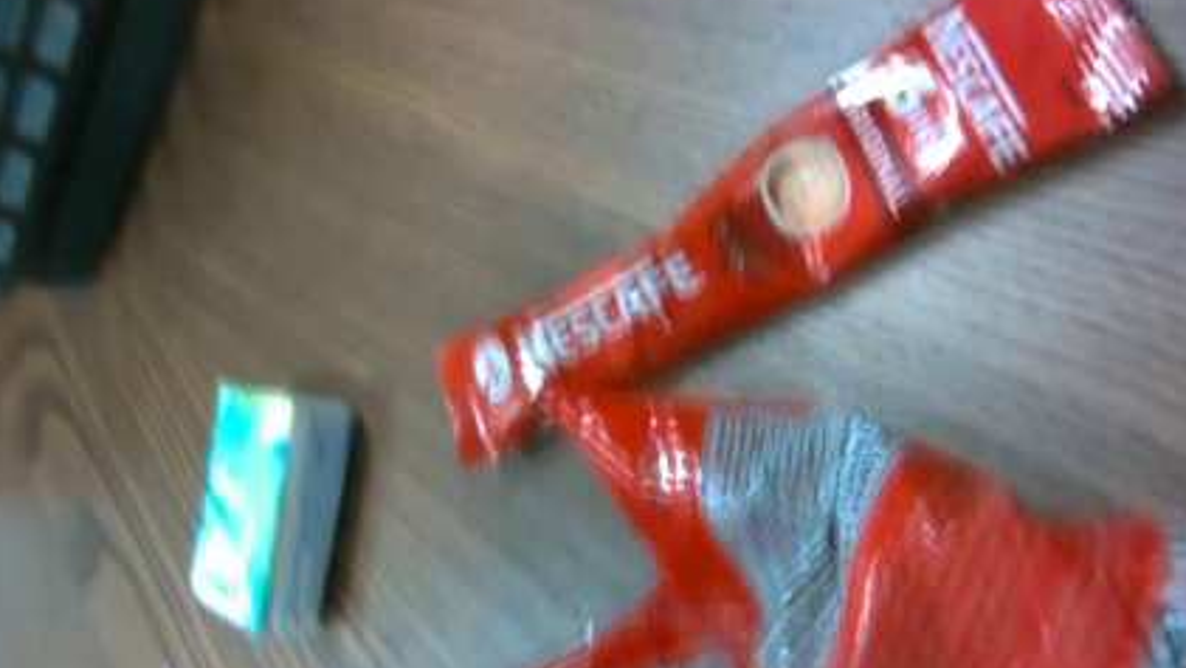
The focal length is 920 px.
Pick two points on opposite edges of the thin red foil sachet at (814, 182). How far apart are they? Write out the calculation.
True size ~ 15.3 cm
Edges: (444, 387), (1127, 10)
Apparent size = sqrt((1127 - 444)**2 + (387 - 10)**2) = 780 px
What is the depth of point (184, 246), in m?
0.401
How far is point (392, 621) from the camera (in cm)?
26.9
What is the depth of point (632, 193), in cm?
21.6
